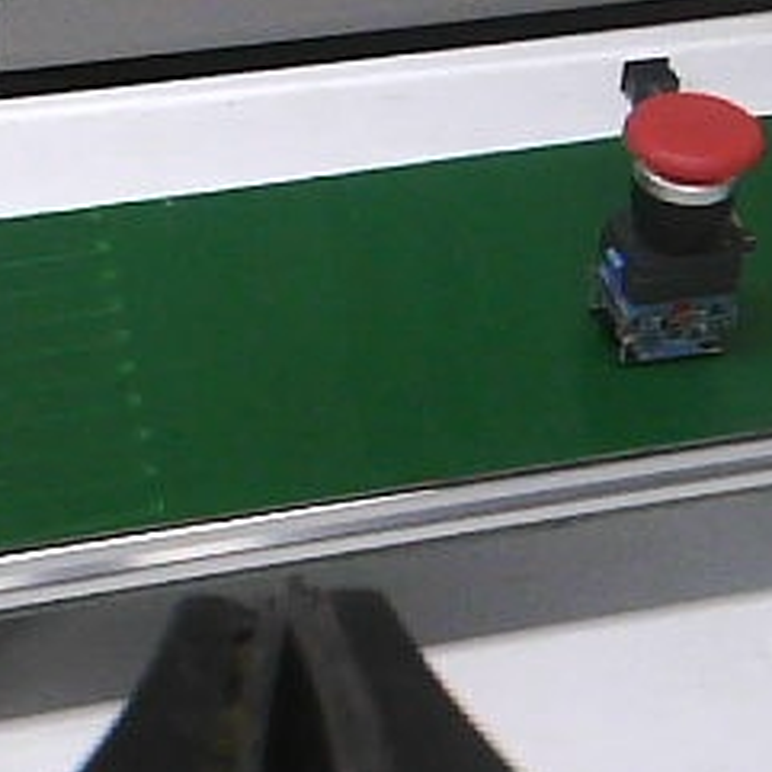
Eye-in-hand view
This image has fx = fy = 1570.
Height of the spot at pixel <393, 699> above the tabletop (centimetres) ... 30.4
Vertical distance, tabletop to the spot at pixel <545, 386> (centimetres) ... 6.9
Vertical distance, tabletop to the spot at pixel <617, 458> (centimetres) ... 6.7
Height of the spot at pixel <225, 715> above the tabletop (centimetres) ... 30.5
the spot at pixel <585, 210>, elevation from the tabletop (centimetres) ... 6.9
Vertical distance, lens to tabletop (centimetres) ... 38.8
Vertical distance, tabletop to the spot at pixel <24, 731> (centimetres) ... 0.0
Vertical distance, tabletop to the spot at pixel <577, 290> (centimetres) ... 6.9
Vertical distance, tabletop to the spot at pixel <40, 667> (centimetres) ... 0.0
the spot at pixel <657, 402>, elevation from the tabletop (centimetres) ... 6.9
